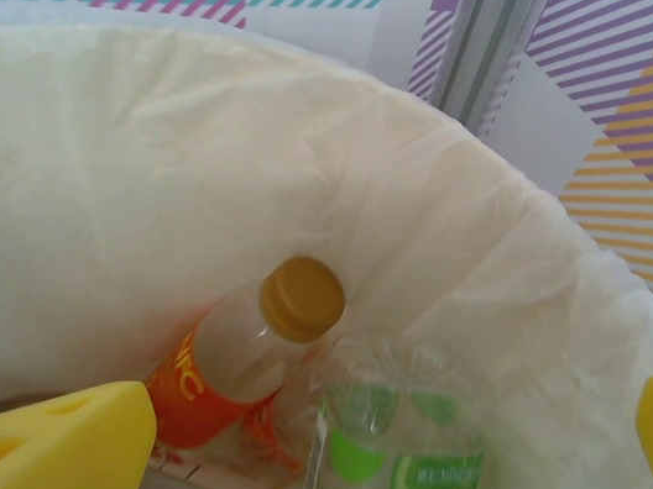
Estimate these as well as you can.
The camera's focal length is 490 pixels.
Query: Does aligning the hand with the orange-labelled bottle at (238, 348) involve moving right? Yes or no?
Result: no
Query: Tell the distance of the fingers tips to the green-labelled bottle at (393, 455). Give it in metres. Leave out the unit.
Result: 0.079
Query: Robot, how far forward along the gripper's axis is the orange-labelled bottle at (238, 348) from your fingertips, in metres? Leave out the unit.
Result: 0.123
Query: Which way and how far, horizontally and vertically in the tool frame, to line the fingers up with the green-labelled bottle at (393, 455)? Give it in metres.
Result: right by 0.001, down by 0.068
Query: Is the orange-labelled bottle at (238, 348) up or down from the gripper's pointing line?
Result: down
